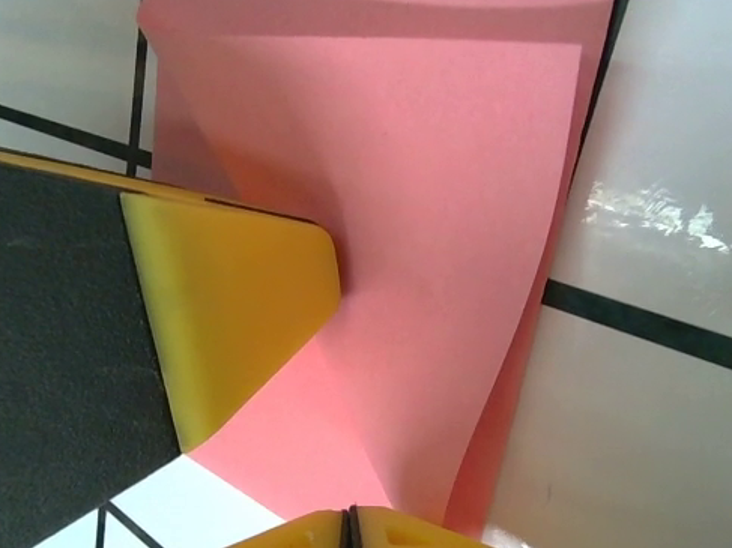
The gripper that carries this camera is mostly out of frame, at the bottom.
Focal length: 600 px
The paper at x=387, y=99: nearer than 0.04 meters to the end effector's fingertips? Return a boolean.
false
